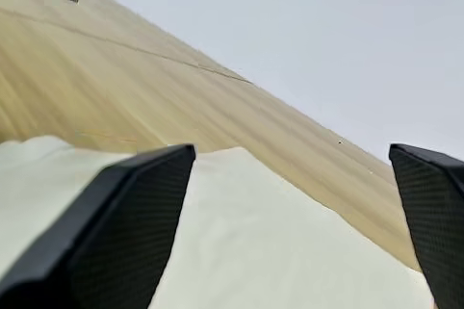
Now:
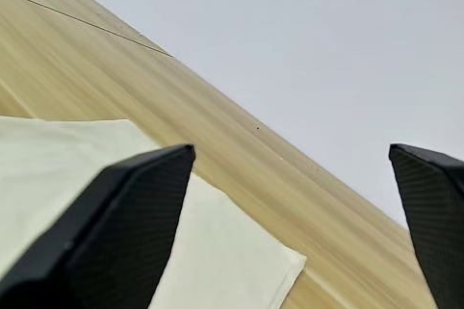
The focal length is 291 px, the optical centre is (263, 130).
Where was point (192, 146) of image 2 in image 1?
on the gripper
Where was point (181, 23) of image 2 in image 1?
[263, 52]
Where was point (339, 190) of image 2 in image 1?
hidden
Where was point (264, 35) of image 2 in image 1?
[346, 52]
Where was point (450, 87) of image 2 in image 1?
out of view
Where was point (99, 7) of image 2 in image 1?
[190, 48]
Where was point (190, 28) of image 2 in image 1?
[271, 55]
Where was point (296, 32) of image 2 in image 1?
[380, 45]
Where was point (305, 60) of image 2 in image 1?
[393, 72]
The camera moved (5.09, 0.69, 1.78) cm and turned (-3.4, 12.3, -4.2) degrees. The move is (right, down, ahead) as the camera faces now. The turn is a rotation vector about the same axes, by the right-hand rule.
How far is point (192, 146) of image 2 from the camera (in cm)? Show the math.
In image 1: it moves with the camera, so can't triangulate
Depth by eye ≈ 9.8 cm
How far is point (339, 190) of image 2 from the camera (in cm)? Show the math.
In image 1: hidden, so can't triangulate
Depth by eye ≈ 57.2 cm
